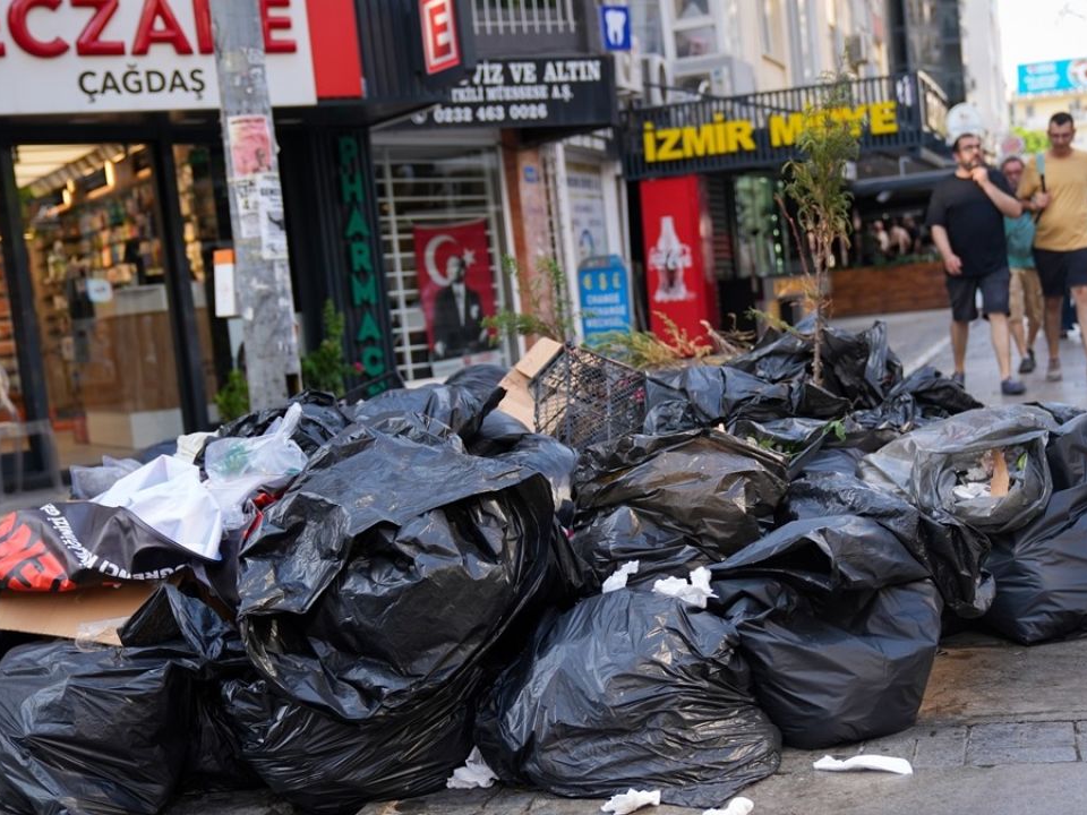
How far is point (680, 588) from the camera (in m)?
3.81
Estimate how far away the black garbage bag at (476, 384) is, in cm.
625.4
